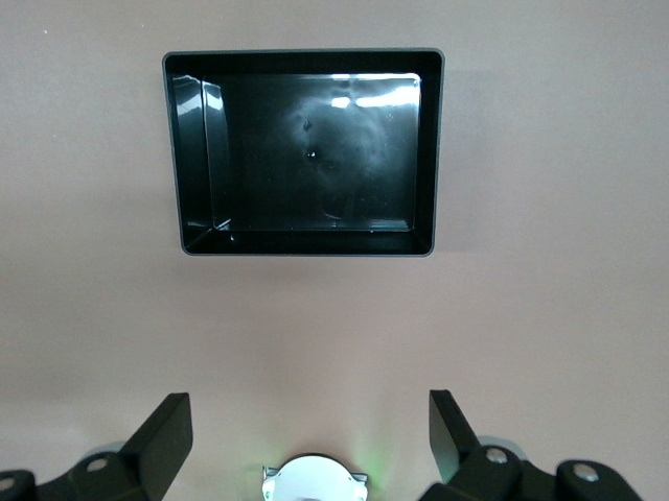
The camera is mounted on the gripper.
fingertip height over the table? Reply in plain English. To bring its tips level with the table, the hand must descend 446mm.
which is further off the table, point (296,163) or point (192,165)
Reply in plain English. Of point (296,163) and point (192,165), point (192,165) is higher.
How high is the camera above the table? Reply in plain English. The lens's height over the table is 587mm.
